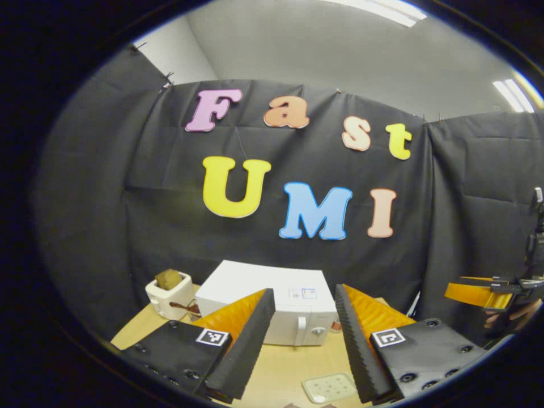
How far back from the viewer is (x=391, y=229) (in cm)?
91.6

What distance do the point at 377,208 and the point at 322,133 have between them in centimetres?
57.9

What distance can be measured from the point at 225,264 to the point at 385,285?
3.181 ft

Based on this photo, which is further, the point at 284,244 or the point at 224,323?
the point at 284,244

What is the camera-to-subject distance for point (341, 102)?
906 millimetres

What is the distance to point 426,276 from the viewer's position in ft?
2.340

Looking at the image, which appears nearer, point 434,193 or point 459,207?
point 459,207

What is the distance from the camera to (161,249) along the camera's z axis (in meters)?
0.895

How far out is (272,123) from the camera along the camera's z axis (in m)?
0.919

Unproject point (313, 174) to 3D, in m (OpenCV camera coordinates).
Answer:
(0.214, -0.175, 0.916)

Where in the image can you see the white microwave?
[283, 308]

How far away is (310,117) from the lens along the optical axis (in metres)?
0.906

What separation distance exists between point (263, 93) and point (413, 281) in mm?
1745

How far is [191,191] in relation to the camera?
2.959 ft

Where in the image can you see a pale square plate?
[328,387]

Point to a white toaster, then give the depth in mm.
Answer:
(169, 296), 534 mm

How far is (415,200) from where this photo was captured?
0.905 meters

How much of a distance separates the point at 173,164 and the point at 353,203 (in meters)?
1.037

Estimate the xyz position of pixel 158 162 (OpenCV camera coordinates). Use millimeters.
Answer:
(-669, -268, 876)

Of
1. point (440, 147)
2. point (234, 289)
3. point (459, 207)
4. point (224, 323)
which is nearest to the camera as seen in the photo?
point (224, 323)
